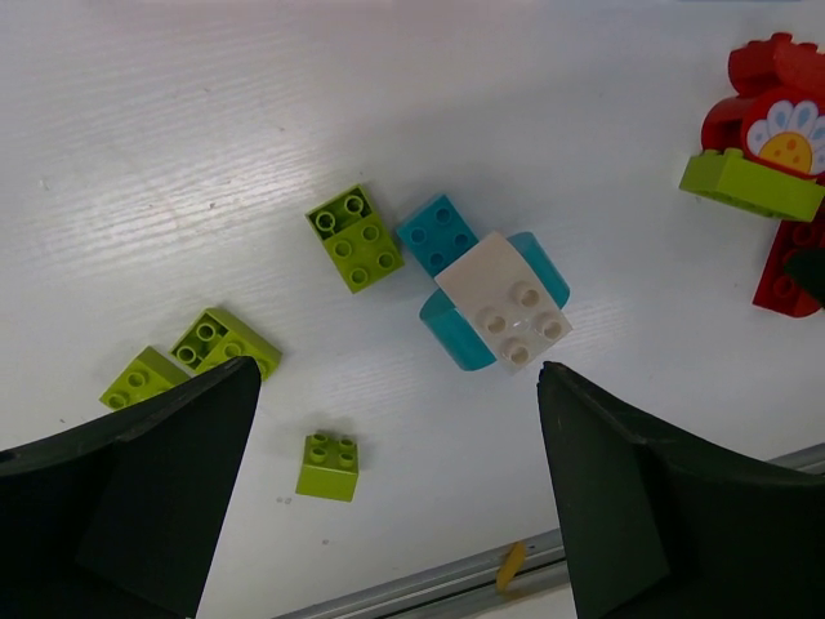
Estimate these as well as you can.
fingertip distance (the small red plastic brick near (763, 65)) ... 256mm.
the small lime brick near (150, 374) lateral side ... Left.
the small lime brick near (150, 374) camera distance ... 259mm.
